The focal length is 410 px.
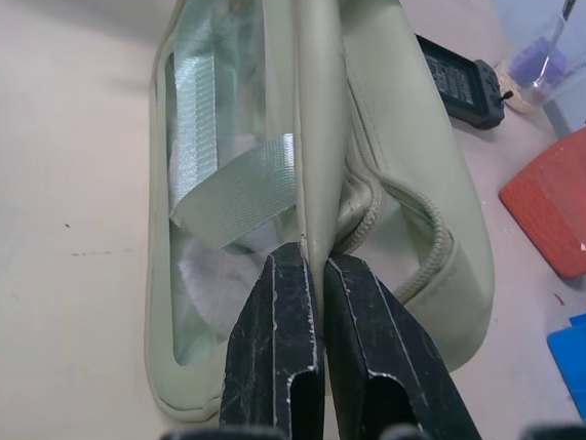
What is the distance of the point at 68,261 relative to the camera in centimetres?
20.4

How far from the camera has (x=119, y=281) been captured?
0.699 feet

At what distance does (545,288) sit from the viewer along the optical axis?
1.390ft

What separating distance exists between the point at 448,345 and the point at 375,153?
5.6cm

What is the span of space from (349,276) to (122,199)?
0.19 metres

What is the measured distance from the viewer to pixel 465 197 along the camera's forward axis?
0.12m

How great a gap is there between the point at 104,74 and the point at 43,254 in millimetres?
135

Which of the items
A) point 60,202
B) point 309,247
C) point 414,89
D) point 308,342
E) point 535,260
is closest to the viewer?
point 308,342

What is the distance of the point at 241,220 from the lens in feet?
0.40

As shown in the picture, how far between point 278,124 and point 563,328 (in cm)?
37.7

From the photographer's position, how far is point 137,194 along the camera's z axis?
0.794ft

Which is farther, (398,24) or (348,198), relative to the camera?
(398,24)

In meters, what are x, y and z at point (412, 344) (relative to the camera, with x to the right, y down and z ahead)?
(0.019, 0.020, 0.065)

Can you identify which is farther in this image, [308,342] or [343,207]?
[343,207]

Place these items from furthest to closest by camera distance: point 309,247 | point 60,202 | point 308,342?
point 60,202
point 309,247
point 308,342

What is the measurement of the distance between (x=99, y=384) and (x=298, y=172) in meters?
0.15

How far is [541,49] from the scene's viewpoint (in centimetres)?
54.1

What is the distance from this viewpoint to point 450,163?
121 mm

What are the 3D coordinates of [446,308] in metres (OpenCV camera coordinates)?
(0.037, 0.021, 0.100)

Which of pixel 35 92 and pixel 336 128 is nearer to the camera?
pixel 336 128

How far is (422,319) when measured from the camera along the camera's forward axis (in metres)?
0.10

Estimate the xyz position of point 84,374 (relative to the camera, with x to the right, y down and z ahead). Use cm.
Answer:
(-9.7, 7.2, 18.5)

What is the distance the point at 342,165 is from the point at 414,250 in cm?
3.0
